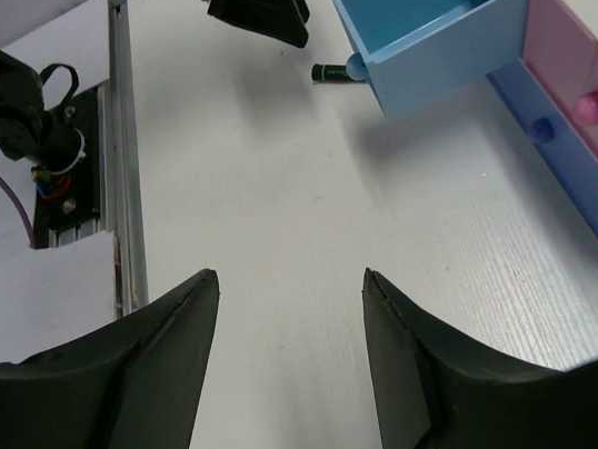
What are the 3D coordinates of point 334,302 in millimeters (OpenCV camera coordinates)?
(31, 69, 383)

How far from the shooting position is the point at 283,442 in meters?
0.354

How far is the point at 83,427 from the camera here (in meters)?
0.061

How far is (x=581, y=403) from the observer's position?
0.037 metres

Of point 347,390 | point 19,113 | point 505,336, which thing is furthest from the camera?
point 19,113

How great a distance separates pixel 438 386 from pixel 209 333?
8.8 cm

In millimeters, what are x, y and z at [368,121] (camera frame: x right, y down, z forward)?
(70, -103, 439)

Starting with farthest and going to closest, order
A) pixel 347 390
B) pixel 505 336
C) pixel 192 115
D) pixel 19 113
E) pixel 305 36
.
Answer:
pixel 192 115 > pixel 19 113 > pixel 305 36 > pixel 347 390 > pixel 505 336

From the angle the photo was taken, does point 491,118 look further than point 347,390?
Yes

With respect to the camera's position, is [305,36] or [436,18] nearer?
[436,18]

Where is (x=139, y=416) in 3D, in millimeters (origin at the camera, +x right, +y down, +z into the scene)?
(-30, 36, 81)

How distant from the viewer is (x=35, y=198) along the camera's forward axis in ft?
1.882

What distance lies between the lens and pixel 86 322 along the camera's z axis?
46.9 cm

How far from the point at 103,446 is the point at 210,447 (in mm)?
350

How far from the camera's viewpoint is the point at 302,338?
1.251 ft

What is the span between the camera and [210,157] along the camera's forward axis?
0.496m

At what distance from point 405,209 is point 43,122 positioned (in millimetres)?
415

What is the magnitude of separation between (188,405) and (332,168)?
0.340 metres

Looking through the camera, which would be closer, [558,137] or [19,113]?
[558,137]

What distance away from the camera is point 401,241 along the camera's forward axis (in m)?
0.381

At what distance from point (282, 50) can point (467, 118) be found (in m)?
0.235

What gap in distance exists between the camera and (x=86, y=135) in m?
0.571

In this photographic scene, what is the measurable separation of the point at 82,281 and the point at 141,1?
43.2 cm
